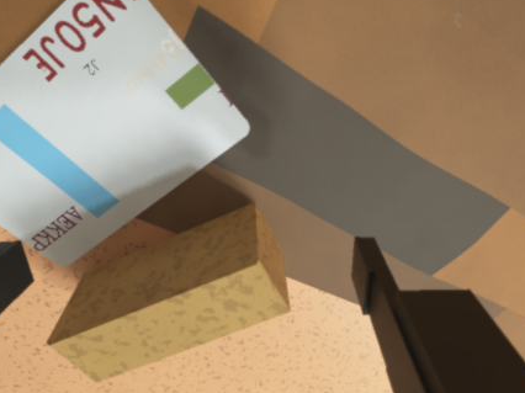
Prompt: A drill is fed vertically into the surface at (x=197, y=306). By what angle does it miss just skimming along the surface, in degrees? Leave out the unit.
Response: 90

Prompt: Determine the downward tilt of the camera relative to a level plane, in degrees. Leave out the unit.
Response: 59

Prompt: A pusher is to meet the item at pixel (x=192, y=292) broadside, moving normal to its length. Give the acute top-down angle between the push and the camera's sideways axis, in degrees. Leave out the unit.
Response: 69

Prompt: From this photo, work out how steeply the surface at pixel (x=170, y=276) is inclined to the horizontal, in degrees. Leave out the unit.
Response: 90

